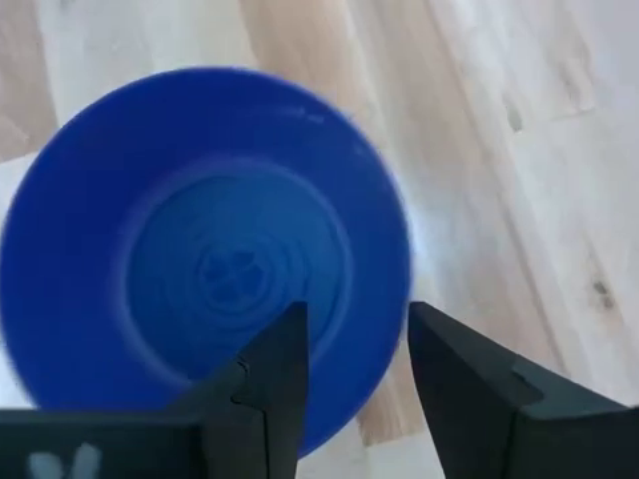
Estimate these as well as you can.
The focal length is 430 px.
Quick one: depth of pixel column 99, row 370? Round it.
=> About 14 cm
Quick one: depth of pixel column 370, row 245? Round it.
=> About 15 cm
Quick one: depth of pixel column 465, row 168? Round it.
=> About 17 cm
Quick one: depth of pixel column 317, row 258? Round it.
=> About 16 cm
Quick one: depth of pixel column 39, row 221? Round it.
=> About 13 cm
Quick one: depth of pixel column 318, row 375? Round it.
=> About 14 cm
